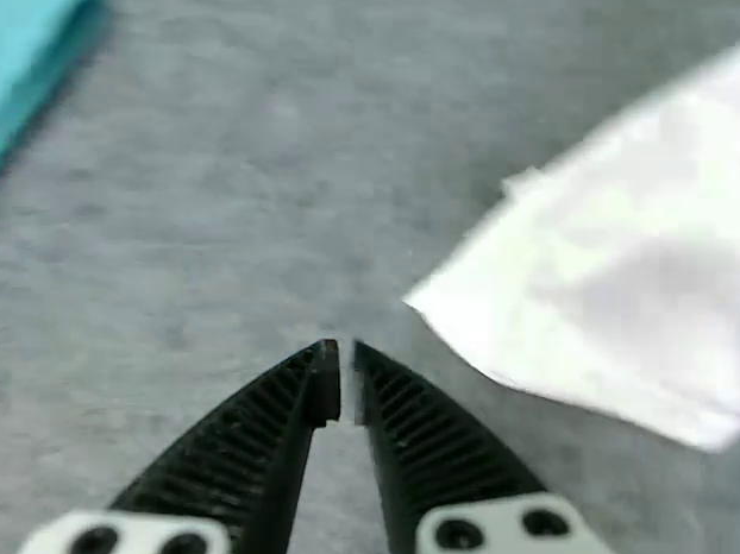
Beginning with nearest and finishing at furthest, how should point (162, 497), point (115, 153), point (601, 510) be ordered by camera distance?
point (162, 497) → point (115, 153) → point (601, 510)

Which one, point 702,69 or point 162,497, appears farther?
point 702,69

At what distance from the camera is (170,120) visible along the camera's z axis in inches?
7.91

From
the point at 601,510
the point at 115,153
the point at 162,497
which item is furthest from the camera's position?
the point at 601,510

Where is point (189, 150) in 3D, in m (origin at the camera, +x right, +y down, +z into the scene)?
(-0.068, -0.048, 0.203)

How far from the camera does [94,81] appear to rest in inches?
7.74

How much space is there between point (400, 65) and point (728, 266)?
0.493 ft

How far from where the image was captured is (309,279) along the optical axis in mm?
215

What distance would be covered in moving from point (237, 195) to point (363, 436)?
0.111 metres

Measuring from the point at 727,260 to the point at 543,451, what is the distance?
0.107 m

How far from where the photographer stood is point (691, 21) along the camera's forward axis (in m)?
0.211

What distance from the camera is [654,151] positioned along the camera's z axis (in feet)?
0.703

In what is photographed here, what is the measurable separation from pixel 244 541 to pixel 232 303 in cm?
14.7

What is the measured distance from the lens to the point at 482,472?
88mm

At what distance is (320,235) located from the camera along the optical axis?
0.213 metres

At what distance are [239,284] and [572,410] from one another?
0.150m

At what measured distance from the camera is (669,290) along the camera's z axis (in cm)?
21.9

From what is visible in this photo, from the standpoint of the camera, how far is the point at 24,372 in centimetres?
21.3

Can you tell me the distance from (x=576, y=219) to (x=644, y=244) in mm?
28

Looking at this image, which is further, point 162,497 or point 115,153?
point 115,153

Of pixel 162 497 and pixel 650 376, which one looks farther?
pixel 650 376

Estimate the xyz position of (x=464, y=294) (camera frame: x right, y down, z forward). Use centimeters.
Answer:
(3.8, 0.7, 21.7)

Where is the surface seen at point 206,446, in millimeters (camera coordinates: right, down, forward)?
(-28, 29, 93)
